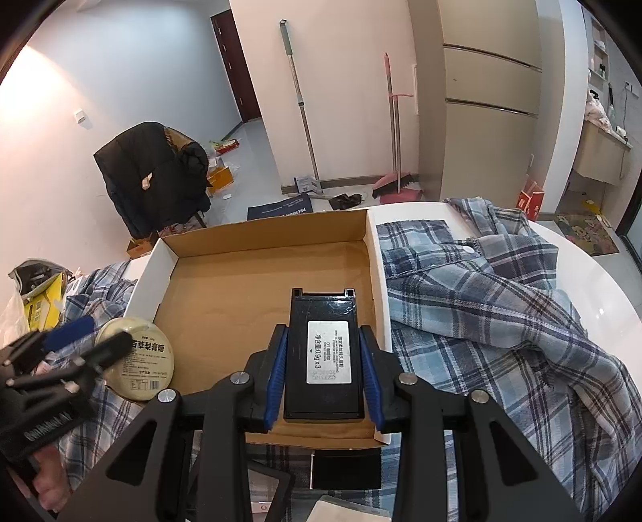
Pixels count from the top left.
[INFO] estimated 3D distance, the spot at pixel 300,289 to the spot at pixel 459,183: 1207 millimeters
[INFO] the spot at pixel 459,183 depth: 1020 millimeters
[INFO] the spot at pixel 402,154 → the spot at pixel 230,369 length: 1540 millimeters
